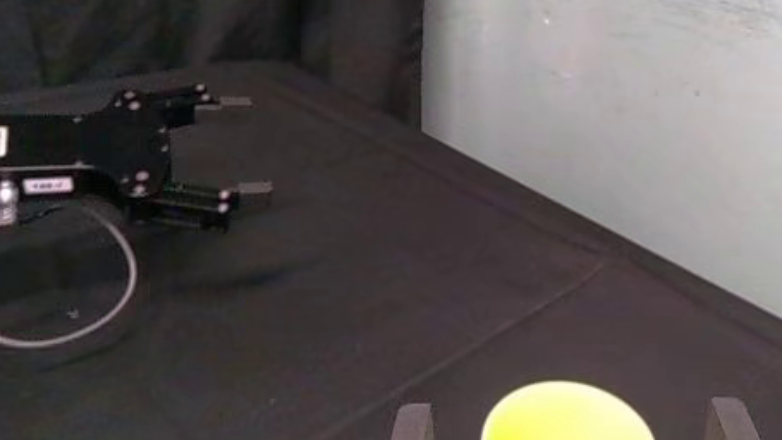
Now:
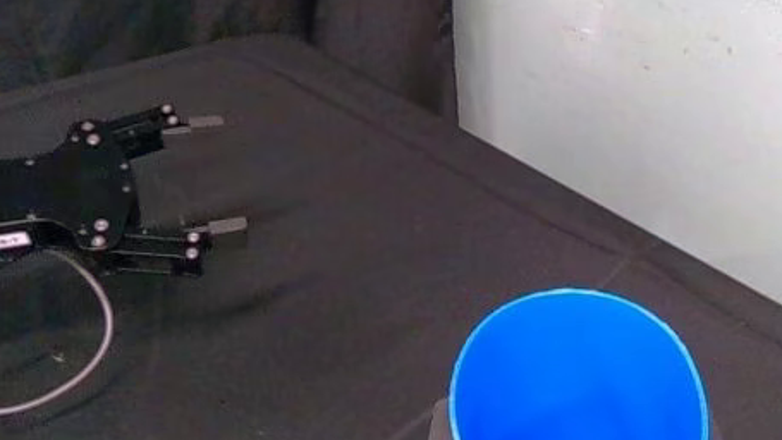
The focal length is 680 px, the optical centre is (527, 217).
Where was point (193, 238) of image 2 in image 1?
[224, 195]
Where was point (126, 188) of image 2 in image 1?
[164, 148]
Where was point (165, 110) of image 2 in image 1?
[199, 89]
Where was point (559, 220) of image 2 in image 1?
[544, 225]
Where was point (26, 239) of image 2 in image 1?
[70, 186]
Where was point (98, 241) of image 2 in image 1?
[139, 189]
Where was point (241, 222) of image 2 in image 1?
[268, 186]
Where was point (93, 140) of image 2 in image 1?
[134, 106]
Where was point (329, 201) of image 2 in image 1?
[328, 199]
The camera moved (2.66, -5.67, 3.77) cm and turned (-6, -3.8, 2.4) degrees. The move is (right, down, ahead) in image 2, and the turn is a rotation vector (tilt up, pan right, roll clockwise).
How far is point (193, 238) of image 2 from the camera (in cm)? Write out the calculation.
Match in image 1: (224, 195)
Lens distortion: small
Corrected for the turn = (224, 195) rotated by (6, 3.8, -2.4) degrees = (272, 136)
Parallax in y = 136 − 238 = -102 px
Pixels from centre = 136 − 217 = -81 px
Depth = (focal length × move down − pixels from centre × move ahead) / parallax = (680 × (-5.67) − (-81) × 3.77) / (-102) = (-3855.6 − (-305.37)) / (-102) = -3550.23 / (-102) = 34.8 cm
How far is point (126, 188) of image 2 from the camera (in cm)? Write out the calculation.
Match in image 1: (164, 148)
Lens distortion: small
Corrected for the turn = (164, 148) rotated by (6, 3.8, -2.4) degrees = (211, 93)
Parallax in y = 93 − 188 = -95 px
Pixels from centre = 93 − 217 = -124 px
Depth = (focal length × move down − pixels from centre × move ahead) / parallax = (680 × (-5.67) − (-124) × 3.77) / (-95) = (-3855.6 − (-467.48)) / (-95) = -3388.12 / (-95) = 35.7 cm
